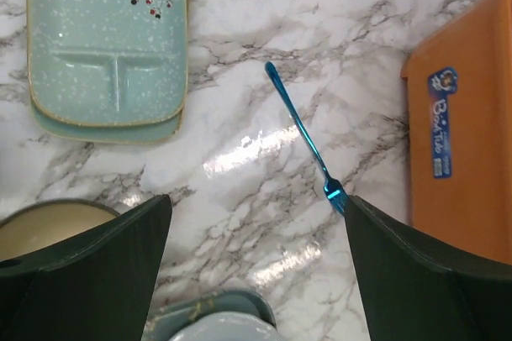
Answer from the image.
- camera range to the mint rectangular dish @ (107,15): 31.8 centimetres
- required lateral move for the mint rectangular dish @ (107,15): left
